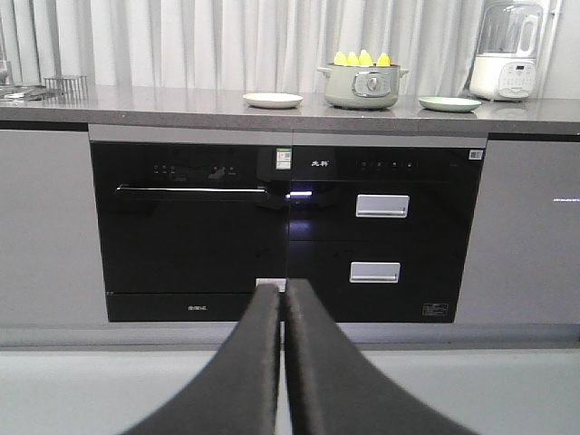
1. I'd like the distance from the camera to the black built-in appliances at 282,231.
A. 2.6 feet
B. 8.3 feet
C. 1.4 feet
D. 4.6 feet
D
2. At what distance from the camera does the grey-green pot at 362,88 appear?
A. 3.1 feet
B. 4.5 feet
C. 2.2 feet
D. 1.6 feet
B
3. I need to know: is point 405,207 nearer the camera than point 236,23 is?
A. Yes
B. No
A
4. Given point 372,132 and point 352,334, return the one closer to the camera.
A. point 352,334
B. point 372,132
B
